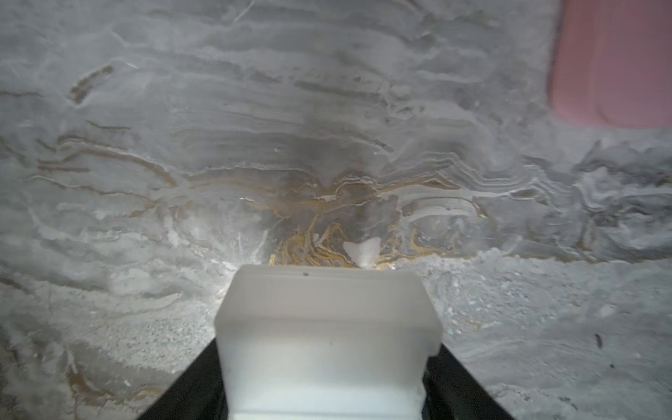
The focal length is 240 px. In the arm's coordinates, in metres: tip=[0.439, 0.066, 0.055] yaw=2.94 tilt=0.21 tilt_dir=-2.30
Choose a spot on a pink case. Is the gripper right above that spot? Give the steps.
Pink case: at (605, 50)
Spot straight below the gripper: (320, 279)
Error right in the image ≈ 0.134 m
Error up in the image ≈ 0.111 m
Image right, in the arm's axes = (cos(yaw), sin(yaw)) = (cos(2.94), sin(2.94)) = (-0.980, 0.200)
Image up, in the arm's axes = (-sin(yaw), cos(yaw)) = (-0.200, -0.980)
Move = error right * image right + error up * image up = 0.134 * (-0.980, 0.200) + 0.111 * (-0.200, -0.980) = (-0.154, -0.082) m
New position = tip + move = (0.439, 0.066) + (-0.154, -0.082) = (0.285, -0.016) m
Distance to move = sqrt((-0.154)^2 + (-0.082)^2) = 0.174 m
Lined up (within 0.02 m)? 0.174 >= 0.02, so no
